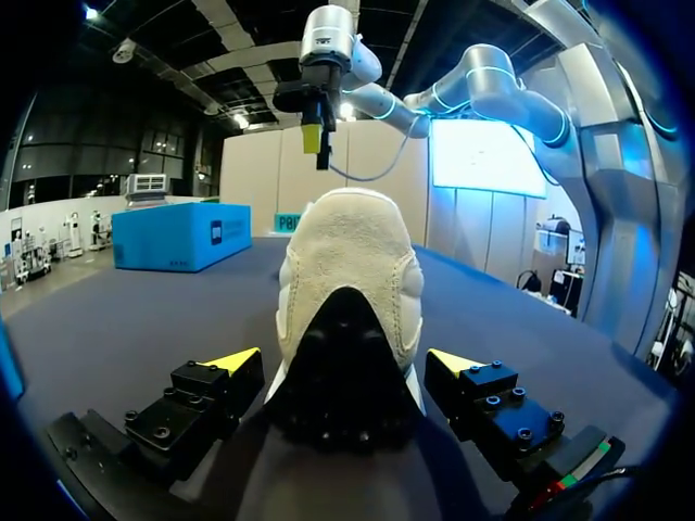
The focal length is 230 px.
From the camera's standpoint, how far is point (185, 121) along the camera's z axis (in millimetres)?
4261

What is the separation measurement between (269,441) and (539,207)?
3296 millimetres

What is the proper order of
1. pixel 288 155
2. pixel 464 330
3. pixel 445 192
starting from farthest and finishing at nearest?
pixel 288 155, pixel 445 192, pixel 464 330

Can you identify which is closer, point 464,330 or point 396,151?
point 464,330

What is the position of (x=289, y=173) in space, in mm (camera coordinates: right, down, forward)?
(-609, -1005, 2298)

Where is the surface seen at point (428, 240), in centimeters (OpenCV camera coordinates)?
(82.7, -25.4, 218.4)

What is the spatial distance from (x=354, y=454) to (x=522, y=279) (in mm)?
2936

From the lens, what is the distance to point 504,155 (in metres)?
1.408

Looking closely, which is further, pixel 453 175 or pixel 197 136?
pixel 197 136

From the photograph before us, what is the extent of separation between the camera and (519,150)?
1.311 metres

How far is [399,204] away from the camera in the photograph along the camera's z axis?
84.94 inches

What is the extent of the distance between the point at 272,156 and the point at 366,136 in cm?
106.4

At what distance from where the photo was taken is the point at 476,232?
2.171m

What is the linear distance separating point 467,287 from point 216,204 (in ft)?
1.831

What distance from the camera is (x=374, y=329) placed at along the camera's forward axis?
0.250 feet

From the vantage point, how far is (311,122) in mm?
252

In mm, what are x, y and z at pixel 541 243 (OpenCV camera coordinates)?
(2468, -279, 2106)

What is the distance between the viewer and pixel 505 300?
0.307 metres

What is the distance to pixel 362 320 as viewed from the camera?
76mm

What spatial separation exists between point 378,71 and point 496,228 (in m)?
2.365

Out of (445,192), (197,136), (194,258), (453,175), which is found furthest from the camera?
(197,136)

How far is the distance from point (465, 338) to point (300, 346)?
0.190 meters

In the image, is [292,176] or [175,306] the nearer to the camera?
[175,306]
